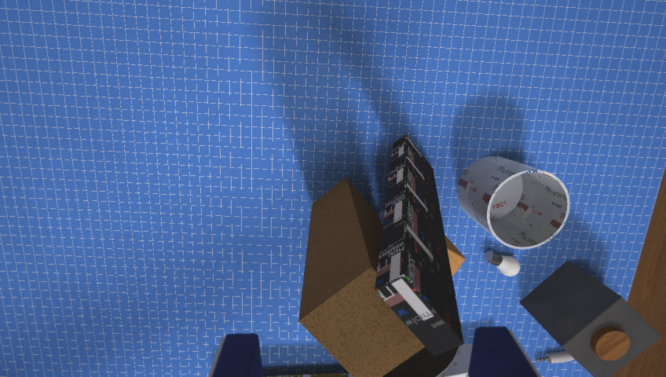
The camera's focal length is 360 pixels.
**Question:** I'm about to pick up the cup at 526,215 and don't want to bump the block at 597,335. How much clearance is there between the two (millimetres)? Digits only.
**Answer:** 82

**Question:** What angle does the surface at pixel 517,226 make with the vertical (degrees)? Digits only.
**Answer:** 0

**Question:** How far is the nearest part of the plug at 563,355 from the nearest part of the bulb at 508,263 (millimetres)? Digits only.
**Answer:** 111

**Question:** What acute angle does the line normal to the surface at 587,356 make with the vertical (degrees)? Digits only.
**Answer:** 0

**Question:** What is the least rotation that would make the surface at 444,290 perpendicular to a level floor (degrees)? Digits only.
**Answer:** 16

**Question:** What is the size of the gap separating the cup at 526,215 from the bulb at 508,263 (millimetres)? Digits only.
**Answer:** 27

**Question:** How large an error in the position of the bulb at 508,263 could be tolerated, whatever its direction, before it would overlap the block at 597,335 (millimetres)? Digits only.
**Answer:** 37

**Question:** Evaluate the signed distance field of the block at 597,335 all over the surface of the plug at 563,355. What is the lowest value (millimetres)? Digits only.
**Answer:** 20

